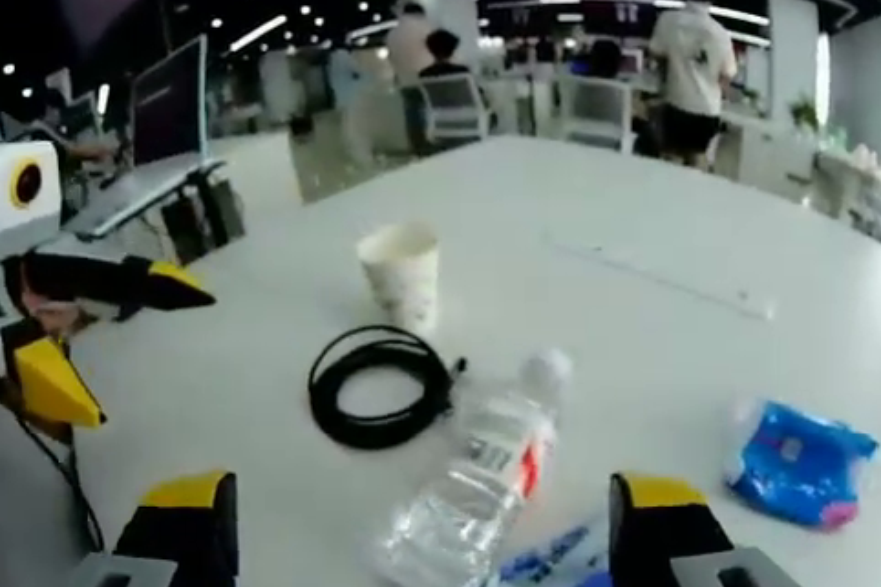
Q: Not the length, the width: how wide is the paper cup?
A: My estimate is 5.7 cm.
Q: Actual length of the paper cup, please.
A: Best guess, 9.2 cm.
